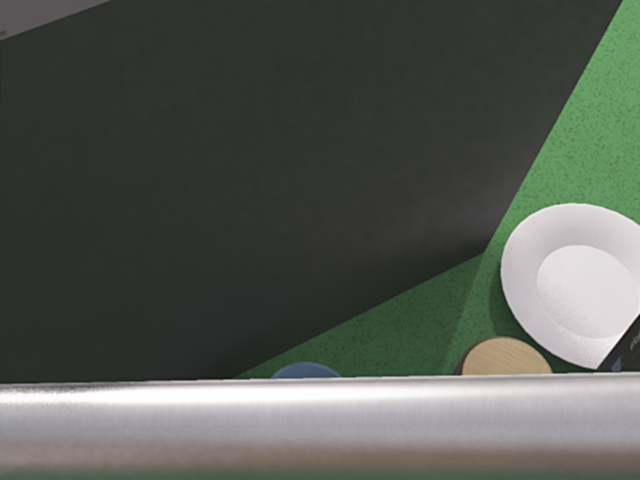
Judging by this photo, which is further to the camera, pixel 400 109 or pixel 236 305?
pixel 236 305

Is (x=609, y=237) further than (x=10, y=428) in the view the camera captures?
Yes

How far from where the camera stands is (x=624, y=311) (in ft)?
4.323

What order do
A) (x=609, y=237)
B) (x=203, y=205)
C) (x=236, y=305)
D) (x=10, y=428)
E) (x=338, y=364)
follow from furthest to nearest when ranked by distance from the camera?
(x=609, y=237), (x=338, y=364), (x=236, y=305), (x=203, y=205), (x=10, y=428)

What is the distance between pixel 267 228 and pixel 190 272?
0.198 ft

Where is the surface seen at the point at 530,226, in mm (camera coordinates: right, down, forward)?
(189, -12, 1332)

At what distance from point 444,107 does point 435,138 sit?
4.1 cm

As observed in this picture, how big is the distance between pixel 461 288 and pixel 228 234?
37.7 centimetres

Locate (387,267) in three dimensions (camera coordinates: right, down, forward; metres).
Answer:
(0.055, 0.022, 1.211)

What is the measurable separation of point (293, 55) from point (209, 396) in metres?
0.279

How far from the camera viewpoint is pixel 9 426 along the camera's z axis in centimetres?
61.7

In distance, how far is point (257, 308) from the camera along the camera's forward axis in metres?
1.119

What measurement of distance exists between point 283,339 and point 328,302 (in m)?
0.049

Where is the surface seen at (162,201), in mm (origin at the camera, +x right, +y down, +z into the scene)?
(-94, -23, 883)

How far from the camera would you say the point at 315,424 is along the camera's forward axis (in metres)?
0.589

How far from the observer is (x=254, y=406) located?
59.9cm

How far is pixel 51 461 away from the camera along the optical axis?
61.3cm

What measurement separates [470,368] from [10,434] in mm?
658

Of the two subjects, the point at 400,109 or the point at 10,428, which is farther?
the point at 400,109

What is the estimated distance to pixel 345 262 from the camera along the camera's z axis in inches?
45.11

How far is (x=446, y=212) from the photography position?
1184 millimetres

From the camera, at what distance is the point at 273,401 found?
0.598 m

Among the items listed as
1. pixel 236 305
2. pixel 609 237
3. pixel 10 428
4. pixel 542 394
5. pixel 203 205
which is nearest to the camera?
pixel 542 394
